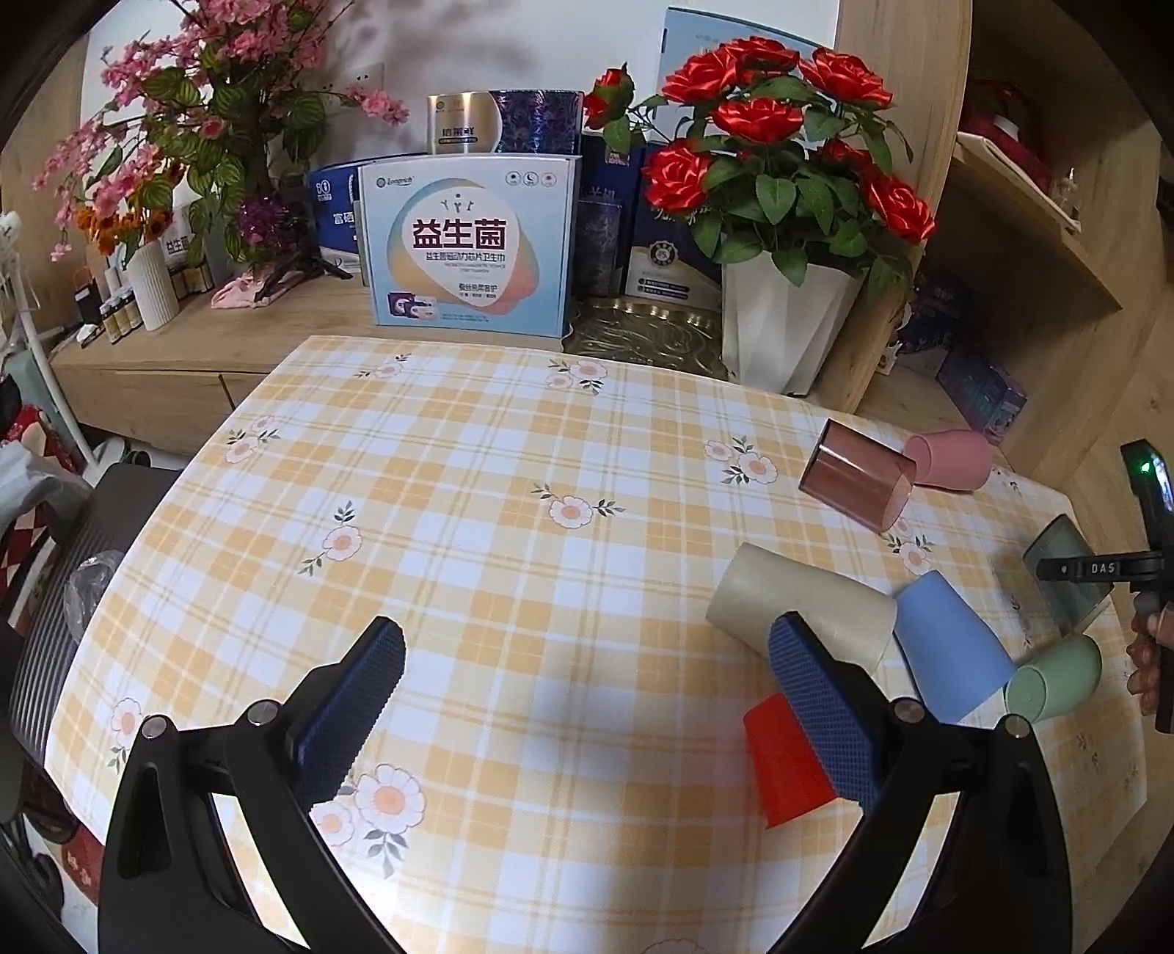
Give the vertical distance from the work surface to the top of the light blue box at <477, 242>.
About 8 inches
